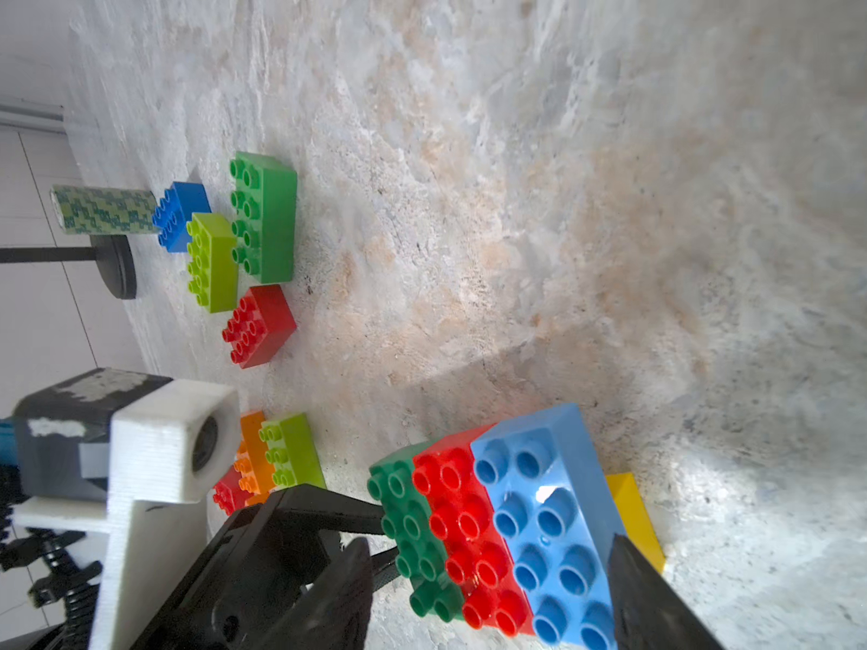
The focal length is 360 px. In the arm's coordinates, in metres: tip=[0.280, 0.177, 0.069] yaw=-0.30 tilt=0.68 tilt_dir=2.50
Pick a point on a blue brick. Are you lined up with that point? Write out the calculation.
Blue brick: at (538, 470)
Going straight down, the gripper lands at: (521, 515)
Offset right in the picture: about 0.003 m
Offset up in the picture: about 0.014 m
Picture right, in the arm's axes = (cos(yaw), sin(yaw)) = (cos(-0.30), sin(-0.30)) = (0.955, -0.296)
Picture up, in the arm's axes = (-sin(yaw), cos(yaw)) = (0.296, 0.955)
Move = offset right * picture right + offset up * picture up = 0.003 * (0.955, -0.296) + 0.014 * (0.296, 0.955) = (0.007, 0.012) m
New position = tip + move = (0.280, 0.177) + (0.007, 0.012) = (0.287, 0.189) m
Length of the move = sqrt(0.007^2 + 0.012^2) = 0.014 m
Lined up (within 0.02 m)? 0.014 < 0.02, so yes
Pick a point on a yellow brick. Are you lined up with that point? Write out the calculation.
Yellow brick: at (621, 481)
Going straight down, the gripper lands at: (521, 515)
Offset right in the picture: about 0.018 m
Offset up in the picture: about -0.002 m
Picture right, in the arm's axes = (cos(yaw), sin(yaw)) = (cos(-0.30), sin(-0.30)) = (0.955, -0.296)
Picture up, in the arm's axes = (-sin(yaw), cos(yaw)) = (0.296, 0.955)
Move = offset right * picture right + offset up * picture up = 0.018 * (0.955, -0.296) + (-0.002) * (0.296, 0.955) = (0.017, -0.007) m
New position = tip + move = (0.280, 0.177) + (0.017, -0.007) = (0.297, 0.170) m
Length of the move = sqrt(0.017^2 + (-0.007)^2) = 0.018 m
Lined up (within 0.02 m)? 0.018 < 0.02, so yes
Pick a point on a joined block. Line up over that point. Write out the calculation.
Joined block: at (213, 267)
Going straight down, the gripper lands at: (521, 515)
Offset right in the picture: about -0.287 m
Offset up in the picture: about 0.054 m
Picture right, in the arm's axes = (cos(yaw), sin(yaw)) = (cos(-0.30), sin(-0.30)) = (0.955, -0.296)
Picture up, in the arm's axes = (-sin(yaw), cos(yaw)) = (0.296, 0.955)
Move = offset right * picture right + offset up * picture up = -0.287 * (0.955, -0.296) + 0.054 * (0.296, 0.955) = (-0.258, 0.137) m
New position = tip + move = (0.280, 0.177) + (-0.258, 0.137) = (0.022, 0.314) m
Length of the move = sqrt((-0.258)^2 + 0.137^2) = 0.292 m
Lined up before moving (within 0.02 m)? 0.292 >= 0.02, so no
